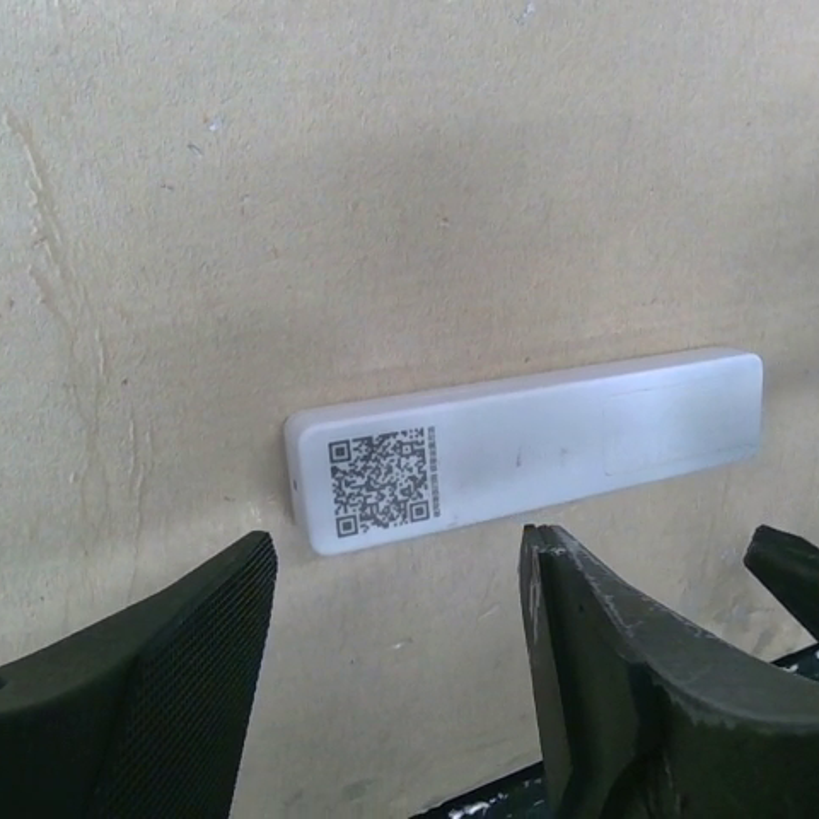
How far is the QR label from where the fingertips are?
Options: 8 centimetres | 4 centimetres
4 centimetres
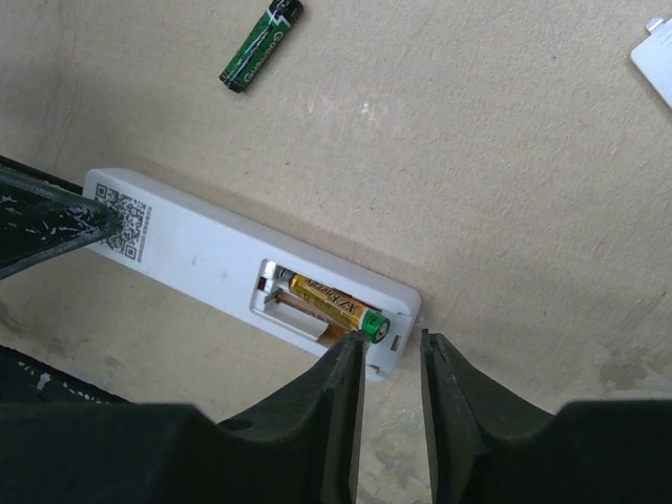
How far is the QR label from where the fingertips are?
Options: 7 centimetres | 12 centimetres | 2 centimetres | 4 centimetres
12 centimetres
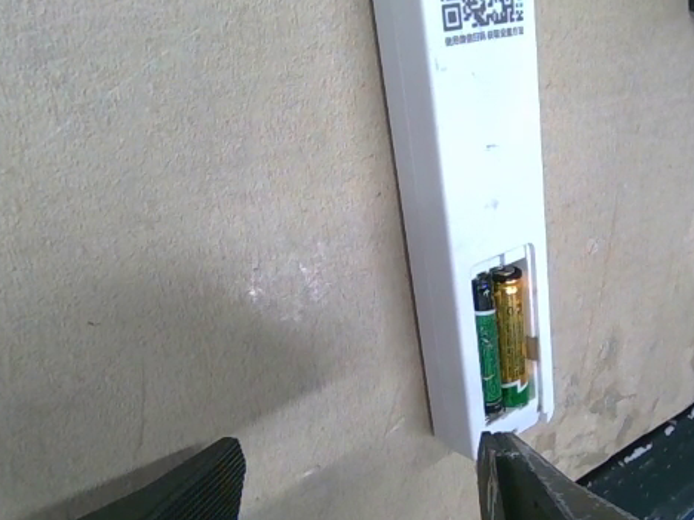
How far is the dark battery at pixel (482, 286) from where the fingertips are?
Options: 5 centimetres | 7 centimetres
5 centimetres
